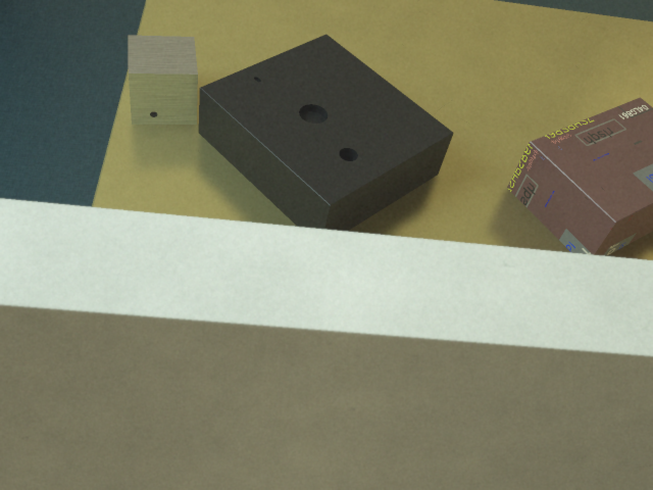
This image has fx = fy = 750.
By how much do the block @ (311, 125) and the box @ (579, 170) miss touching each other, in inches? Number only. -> 3.0
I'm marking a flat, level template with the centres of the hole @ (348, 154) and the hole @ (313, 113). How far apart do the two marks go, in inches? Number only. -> 2.5
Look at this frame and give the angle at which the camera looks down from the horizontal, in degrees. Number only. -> 50
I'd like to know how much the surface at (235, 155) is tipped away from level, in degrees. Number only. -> 90
